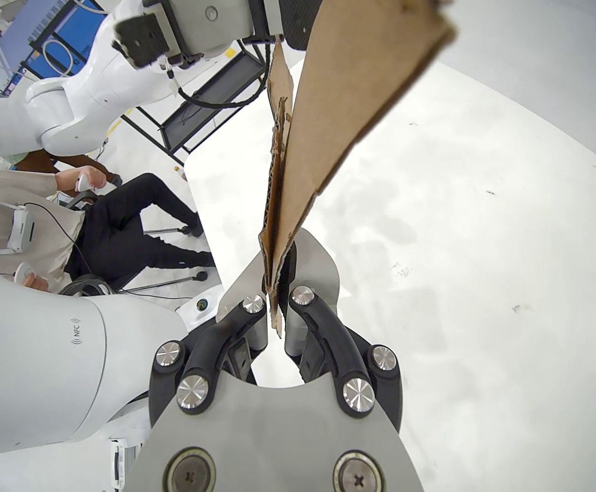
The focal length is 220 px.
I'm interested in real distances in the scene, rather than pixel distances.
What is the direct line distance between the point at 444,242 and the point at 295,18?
approx. 31.7 centimeters
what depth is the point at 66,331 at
approx. 28.6 centimeters
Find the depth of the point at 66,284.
approx. 89.8 centimeters
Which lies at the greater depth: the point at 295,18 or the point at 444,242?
the point at 444,242
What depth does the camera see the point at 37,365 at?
approx. 24.3 centimeters
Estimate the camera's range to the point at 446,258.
approx. 29.6 centimeters
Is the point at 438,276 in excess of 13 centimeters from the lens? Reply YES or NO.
YES
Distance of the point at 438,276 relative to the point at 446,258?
approx. 2.9 centimeters
